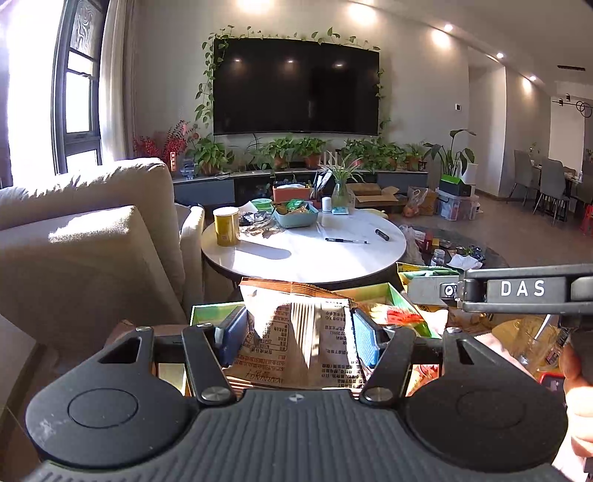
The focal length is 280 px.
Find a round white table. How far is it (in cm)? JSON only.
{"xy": [308, 256], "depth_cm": 85.8}
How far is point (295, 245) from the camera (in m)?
0.931
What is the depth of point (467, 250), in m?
1.034
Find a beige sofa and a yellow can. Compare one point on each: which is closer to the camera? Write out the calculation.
Beige sofa: pixel (85, 237), depth ≈ 34.5 cm
Yellow can: pixel (226, 226), depth ≈ 91.0 cm
Comparison: 34.5 < 91.0
Answer: beige sofa
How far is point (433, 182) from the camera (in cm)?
282.4
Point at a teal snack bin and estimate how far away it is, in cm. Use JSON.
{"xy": [297, 215], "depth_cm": 104.9}
